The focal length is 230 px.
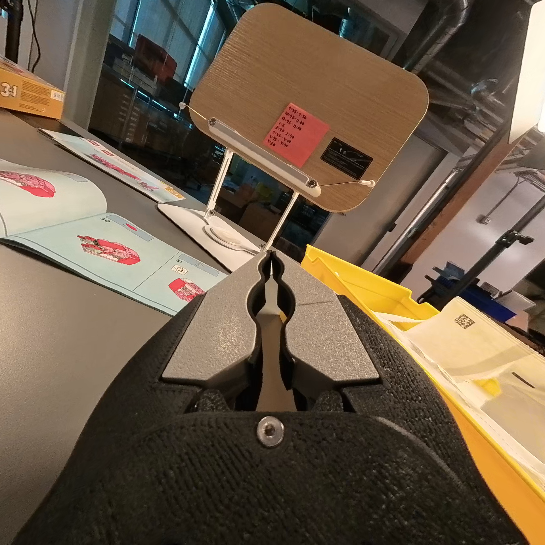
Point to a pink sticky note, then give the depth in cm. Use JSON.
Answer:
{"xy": [295, 134], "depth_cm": 36.5}

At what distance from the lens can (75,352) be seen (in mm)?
141

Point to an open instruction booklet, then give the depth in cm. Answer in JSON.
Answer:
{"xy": [97, 253], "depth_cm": 22.0}

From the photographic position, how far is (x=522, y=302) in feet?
4.98

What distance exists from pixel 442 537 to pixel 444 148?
447.3 cm

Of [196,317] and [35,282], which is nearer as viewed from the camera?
[196,317]

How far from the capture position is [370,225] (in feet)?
12.72

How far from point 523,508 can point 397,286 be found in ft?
0.95

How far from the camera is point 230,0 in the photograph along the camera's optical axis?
141.80 inches

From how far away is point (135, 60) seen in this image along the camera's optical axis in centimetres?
295.1

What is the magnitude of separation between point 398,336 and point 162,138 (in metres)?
4.63

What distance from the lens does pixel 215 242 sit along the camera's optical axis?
0.40m

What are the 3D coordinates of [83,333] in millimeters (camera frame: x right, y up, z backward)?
(-126, -41, -153)

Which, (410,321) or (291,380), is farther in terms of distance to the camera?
(410,321)

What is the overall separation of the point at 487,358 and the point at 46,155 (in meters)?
0.60

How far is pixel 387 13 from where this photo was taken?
6.640 ft

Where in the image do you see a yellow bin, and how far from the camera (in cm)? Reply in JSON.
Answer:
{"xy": [368, 283], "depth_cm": 33.2}

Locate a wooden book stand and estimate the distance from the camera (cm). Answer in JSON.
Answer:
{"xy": [309, 88], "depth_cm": 36.4}

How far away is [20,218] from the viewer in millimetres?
190

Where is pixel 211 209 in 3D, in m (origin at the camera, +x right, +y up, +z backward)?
(-0.124, 0.128, -0.462)

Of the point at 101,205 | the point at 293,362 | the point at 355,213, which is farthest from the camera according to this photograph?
the point at 355,213
